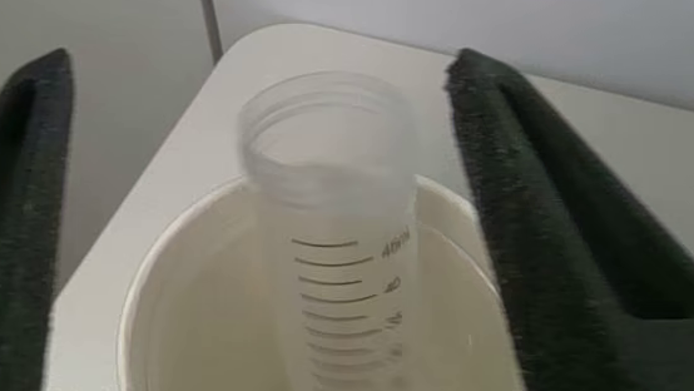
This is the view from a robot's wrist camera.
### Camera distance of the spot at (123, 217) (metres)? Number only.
0.298

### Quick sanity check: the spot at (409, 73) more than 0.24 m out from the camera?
Yep.

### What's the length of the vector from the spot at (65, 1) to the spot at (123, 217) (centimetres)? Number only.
21.0

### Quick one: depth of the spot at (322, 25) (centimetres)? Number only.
35.8

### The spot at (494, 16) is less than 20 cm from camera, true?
Nope.

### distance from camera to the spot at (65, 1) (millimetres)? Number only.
449

